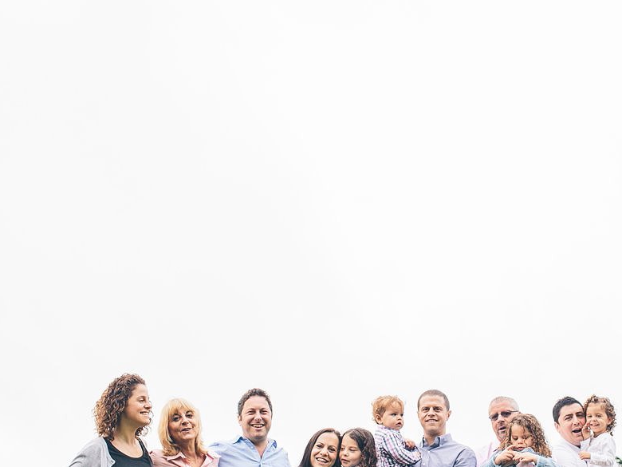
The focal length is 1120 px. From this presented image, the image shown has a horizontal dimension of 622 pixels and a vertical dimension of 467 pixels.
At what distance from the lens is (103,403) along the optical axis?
860cm

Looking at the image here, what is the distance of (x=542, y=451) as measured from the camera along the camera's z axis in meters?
9.25

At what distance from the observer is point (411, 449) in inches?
381

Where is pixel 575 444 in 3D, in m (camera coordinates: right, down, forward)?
(2.36, 1.89, 9.91)

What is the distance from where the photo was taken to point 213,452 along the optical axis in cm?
919

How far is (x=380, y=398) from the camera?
984cm

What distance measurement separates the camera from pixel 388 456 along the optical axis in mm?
9565

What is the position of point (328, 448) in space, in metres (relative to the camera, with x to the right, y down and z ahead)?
(0.15, 1.76, 9.32)

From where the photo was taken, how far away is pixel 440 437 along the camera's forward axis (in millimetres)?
9747

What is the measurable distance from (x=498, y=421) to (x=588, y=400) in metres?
0.92

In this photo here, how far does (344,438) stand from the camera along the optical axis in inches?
365

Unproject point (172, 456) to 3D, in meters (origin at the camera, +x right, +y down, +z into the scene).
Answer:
(-1.05, 1.72, 8.93)

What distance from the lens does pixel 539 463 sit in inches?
356
